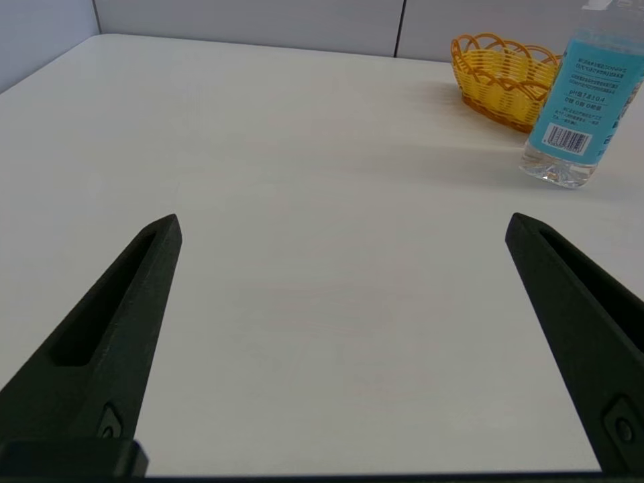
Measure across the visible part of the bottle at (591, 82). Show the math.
Real size ~ 5.3 cm
Edge pixels: (560, 69), (632, 100)
Size in the image = sqrt((632 - 560)**2 + (100 - 69)**2) = 78 px
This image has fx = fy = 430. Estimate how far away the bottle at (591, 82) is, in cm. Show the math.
Distance from the camera = focal length * real size / size in the image = 430 * 5.3 / 78 = 29.2 cm
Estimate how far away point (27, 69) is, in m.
0.450
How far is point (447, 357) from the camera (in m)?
0.216
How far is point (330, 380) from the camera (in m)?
0.201
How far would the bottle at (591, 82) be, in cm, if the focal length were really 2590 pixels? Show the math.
Distance from the camera = focal length * real size / size in the image = 2590 * 5.3 / 78 = 176.0 cm
